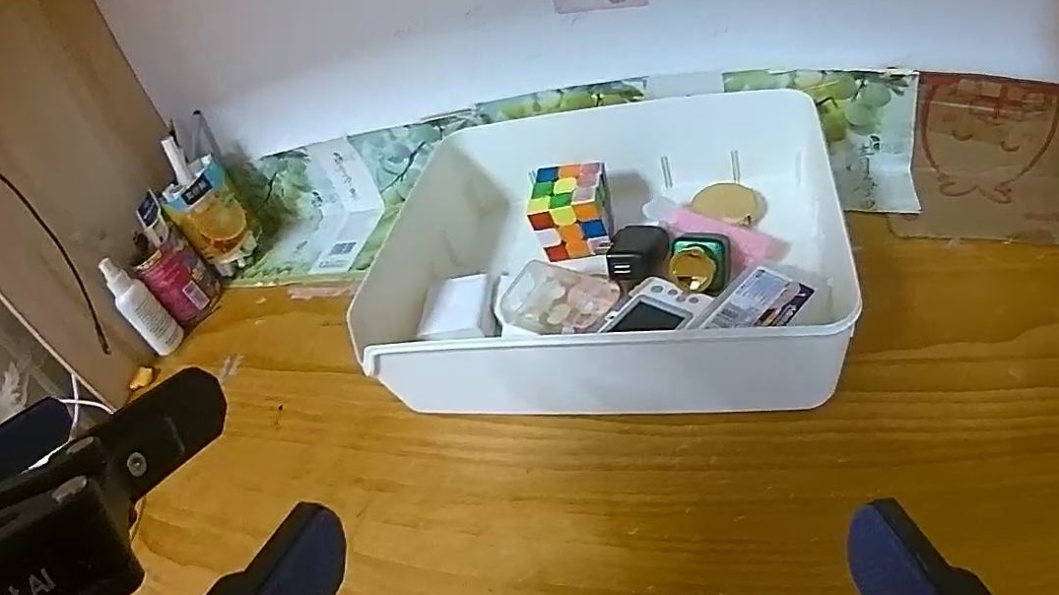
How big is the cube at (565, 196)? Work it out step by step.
True span ≈ 7.4 cm
Endpoints: (561, 164), (575, 256)
Span in pixels = sqrt((575 - 561)^2 + (256 - 164)^2) = 93 px
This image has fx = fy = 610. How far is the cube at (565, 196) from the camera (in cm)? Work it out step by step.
Distance = focal length * true span / span in pixels = 610 * 7.4 / 93 = 48.5 cm
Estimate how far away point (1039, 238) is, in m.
0.385
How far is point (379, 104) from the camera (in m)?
0.519
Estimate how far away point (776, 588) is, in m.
0.289
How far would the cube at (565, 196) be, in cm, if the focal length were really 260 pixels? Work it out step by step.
Distance = focal length * true span / span in pixels = 260 * 7.4 / 93 = 20.7 cm
